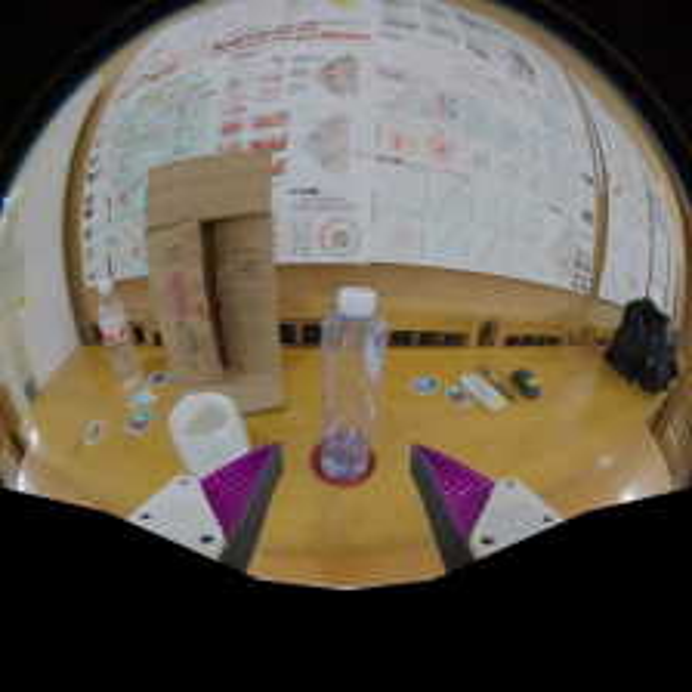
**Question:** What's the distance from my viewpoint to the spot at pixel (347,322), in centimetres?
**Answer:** 22.5 centimetres

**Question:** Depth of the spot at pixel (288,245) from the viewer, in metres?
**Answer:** 0.542 metres

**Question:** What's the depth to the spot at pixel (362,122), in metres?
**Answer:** 0.425 metres

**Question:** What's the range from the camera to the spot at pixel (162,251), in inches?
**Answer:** 13.0 inches

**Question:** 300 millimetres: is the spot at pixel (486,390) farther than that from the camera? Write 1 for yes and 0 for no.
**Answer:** 1

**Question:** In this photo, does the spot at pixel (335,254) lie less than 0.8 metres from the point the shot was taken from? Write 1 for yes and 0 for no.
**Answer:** 1

